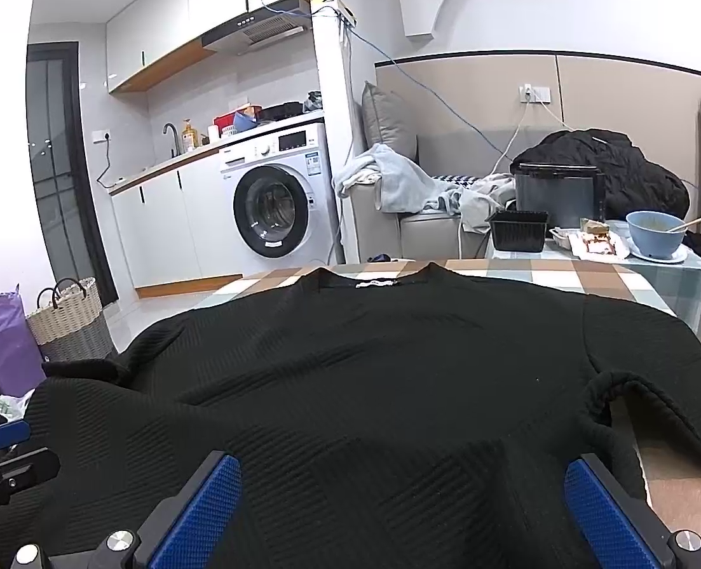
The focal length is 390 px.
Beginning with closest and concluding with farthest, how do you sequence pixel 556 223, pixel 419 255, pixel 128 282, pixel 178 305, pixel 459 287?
pixel 459 287
pixel 556 223
pixel 419 255
pixel 178 305
pixel 128 282

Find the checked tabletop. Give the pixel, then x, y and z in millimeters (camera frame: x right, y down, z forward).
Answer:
(602, 279), at (364, -19, 486)

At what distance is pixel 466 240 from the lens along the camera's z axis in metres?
1.691

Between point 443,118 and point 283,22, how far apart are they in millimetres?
1348

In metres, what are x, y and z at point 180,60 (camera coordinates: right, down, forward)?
(-1.470, -1.937, 2.685)

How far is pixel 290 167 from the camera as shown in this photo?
2122 millimetres

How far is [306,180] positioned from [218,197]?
0.756 metres

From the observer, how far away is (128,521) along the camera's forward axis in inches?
7.16

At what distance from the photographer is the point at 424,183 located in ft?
6.102

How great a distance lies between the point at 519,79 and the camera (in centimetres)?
221.0

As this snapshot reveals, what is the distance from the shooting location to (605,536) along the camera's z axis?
6.5cm

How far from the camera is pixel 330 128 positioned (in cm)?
204.8

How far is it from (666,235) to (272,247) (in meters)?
1.965

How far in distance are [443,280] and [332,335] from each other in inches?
7.91

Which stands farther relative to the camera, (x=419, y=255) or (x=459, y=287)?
(x=419, y=255)

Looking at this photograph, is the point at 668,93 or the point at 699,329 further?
the point at 668,93

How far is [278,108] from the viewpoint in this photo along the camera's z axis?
2269 millimetres

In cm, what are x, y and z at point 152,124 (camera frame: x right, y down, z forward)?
(-193.2, -160.5, 321.8)

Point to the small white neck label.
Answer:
(377, 283)
